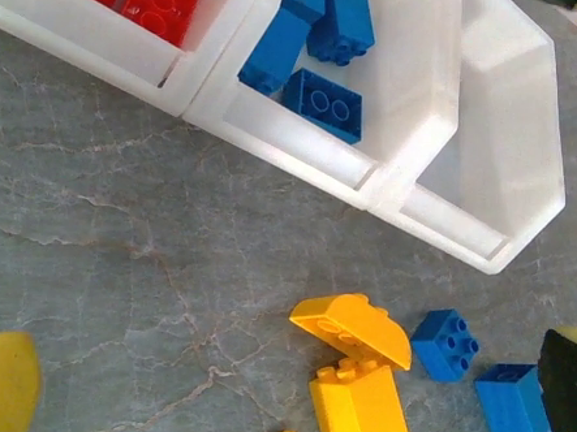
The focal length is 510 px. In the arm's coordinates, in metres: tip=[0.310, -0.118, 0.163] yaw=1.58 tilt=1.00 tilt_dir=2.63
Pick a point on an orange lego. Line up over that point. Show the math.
Orange lego: pixel (347, 322)
Going straight down, the gripper lands at: (62, 361)
Offset right in the image ≈ 0.127 m
Offset up in the image ≈ 0.018 m
Image right, in the arm's axes = (cos(yaw), sin(yaw)) = (cos(1.58), sin(1.58)) = (-0.009, 1.000)
Image up, in the arm's axes = (-sin(yaw), cos(yaw)) = (-1.000, -0.009)
Move = offset right × image right + offset up × image up = 0.127 × (-0.009, 1.000) + 0.018 × (-1.000, -0.009) = (-0.019, 0.127) m
Goal = tip + move = (0.310, -0.118) + (-0.019, 0.127) = (0.291, 0.009) m
Distance to move = √((-0.019)² + 0.127²) = 0.128 m
Lined up already (within 0.02 m)? 0.128 ≥ 0.02, so no
